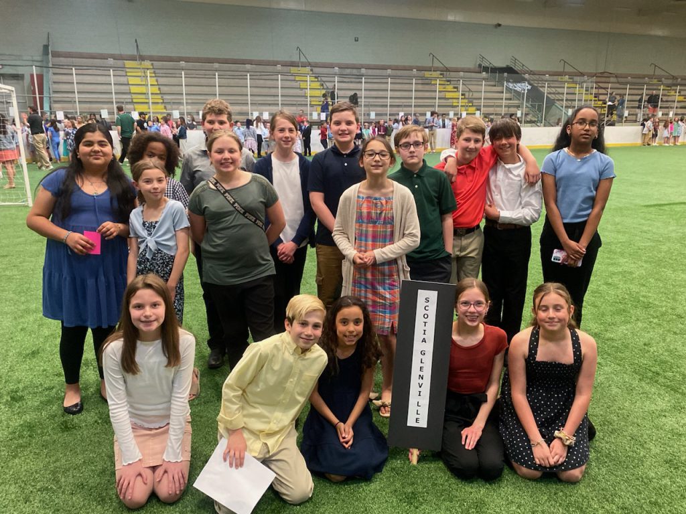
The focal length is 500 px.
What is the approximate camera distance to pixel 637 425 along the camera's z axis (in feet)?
9.14

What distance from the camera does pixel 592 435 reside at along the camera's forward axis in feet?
8.66

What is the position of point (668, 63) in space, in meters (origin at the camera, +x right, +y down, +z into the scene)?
(20.22, -12.03, 31.03)

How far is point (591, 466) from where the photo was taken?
244cm

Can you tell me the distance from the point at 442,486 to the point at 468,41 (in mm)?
28556

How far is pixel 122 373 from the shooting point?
234cm

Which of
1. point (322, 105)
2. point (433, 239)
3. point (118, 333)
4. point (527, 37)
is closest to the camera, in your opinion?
point (118, 333)

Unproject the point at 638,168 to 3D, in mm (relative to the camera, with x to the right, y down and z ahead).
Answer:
(8280, -2472, 14031)

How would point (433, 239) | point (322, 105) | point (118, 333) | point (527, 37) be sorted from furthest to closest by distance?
1. point (527, 37)
2. point (322, 105)
3. point (433, 239)
4. point (118, 333)

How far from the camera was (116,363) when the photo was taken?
7.61 feet

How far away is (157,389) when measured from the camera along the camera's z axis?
239 centimetres

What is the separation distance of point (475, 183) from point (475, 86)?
80.8ft

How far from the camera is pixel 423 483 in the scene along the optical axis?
7.67 feet

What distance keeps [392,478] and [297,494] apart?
47 centimetres

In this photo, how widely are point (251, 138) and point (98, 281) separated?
14.6 metres

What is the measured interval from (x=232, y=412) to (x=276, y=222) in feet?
3.83

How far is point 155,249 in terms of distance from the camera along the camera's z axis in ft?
8.91

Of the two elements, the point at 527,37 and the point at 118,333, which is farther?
the point at 527,37

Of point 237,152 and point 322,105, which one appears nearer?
point 237,152

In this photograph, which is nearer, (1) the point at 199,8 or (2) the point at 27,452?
(2) the point at 27,452

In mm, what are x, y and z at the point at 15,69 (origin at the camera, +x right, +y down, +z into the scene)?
(-12634, -7239, 19266)

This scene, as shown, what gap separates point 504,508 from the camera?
218cm

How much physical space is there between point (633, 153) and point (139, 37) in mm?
20872
